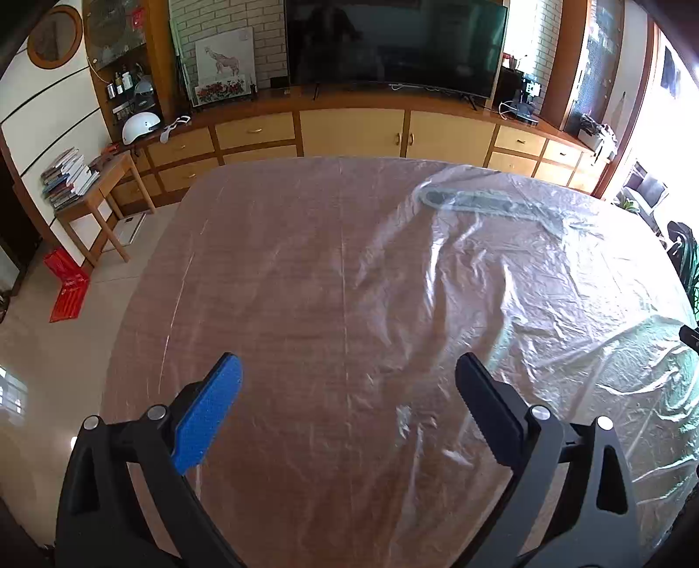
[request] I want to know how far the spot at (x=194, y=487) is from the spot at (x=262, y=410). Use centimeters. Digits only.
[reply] 5.6
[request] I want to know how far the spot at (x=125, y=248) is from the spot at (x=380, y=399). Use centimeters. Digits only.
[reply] 179.1
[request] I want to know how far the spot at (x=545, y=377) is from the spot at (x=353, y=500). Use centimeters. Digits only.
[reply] 12.2
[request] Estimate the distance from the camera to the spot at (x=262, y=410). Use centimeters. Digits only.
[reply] 11.0
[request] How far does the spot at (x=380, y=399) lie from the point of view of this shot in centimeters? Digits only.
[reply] 11.5
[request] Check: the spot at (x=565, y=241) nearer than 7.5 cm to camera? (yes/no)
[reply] no
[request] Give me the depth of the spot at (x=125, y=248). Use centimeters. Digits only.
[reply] 122.7
